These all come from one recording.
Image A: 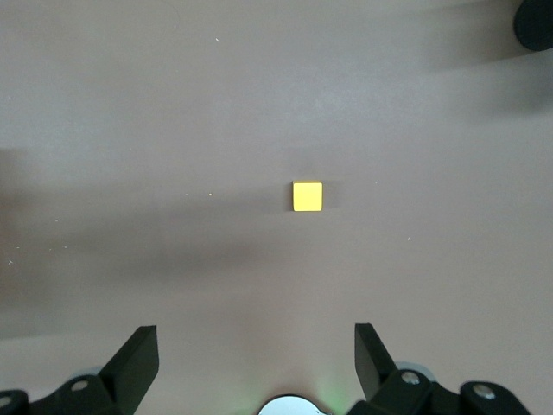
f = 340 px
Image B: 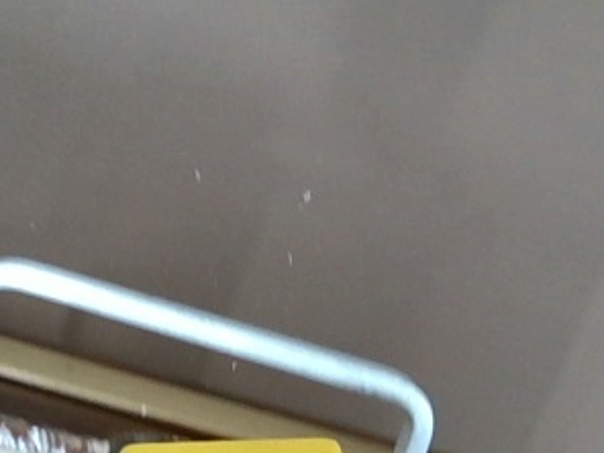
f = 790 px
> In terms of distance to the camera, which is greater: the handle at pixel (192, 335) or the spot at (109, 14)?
The spot at (109, 14).
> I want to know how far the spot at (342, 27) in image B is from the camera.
0.385 meters.
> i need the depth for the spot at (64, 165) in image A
0.630 meters.
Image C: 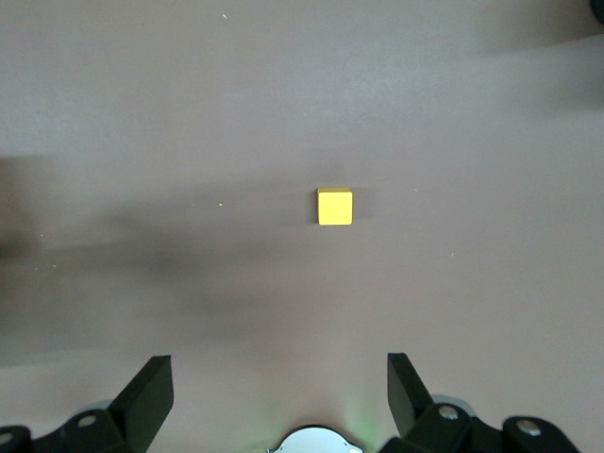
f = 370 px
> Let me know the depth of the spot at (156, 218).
0.600 meters.
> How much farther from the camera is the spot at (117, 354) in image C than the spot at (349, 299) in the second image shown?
0.260 meters.
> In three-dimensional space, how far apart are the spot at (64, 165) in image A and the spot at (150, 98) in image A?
0.214 meters.
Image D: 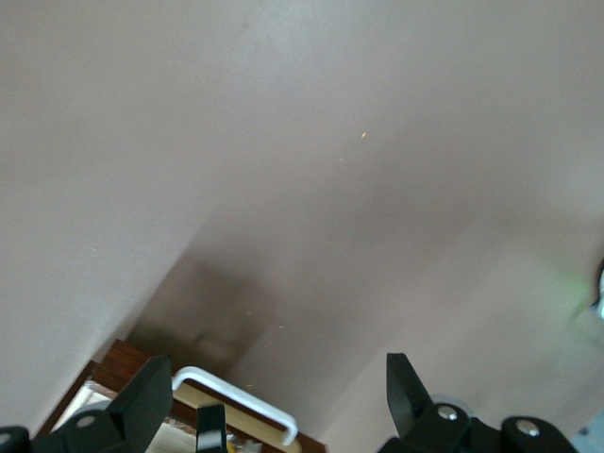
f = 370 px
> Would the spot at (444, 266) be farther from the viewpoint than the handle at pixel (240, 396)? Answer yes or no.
Yes.
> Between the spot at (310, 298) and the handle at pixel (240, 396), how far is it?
0.184 meters.
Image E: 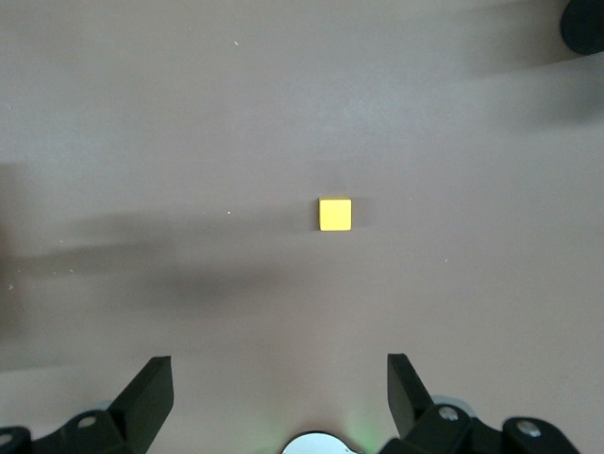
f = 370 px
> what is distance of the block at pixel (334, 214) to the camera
0.589 meters.
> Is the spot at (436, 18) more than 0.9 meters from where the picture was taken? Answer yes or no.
No.
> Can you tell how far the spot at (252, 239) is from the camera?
0.648 meters.
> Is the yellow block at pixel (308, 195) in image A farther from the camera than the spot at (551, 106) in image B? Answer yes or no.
Yes.
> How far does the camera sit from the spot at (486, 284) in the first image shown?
0.665 meters.
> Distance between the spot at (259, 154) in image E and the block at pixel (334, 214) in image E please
0.165 meters.
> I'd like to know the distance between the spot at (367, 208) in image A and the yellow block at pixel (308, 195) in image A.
0.129 meters.
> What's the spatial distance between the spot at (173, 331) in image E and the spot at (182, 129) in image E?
0.371 meters.
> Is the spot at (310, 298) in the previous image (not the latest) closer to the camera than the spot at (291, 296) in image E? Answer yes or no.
Yes.
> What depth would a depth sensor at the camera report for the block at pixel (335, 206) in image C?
0.545 meters.
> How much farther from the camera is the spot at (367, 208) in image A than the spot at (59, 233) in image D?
0.144 meters.
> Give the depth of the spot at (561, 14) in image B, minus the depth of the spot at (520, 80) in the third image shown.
-0.140 meters.
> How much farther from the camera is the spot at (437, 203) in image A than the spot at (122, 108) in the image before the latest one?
0.179 meters.
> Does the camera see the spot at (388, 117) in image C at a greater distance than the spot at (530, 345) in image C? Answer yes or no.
No.
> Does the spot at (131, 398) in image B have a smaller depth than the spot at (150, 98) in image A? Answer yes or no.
Yes.
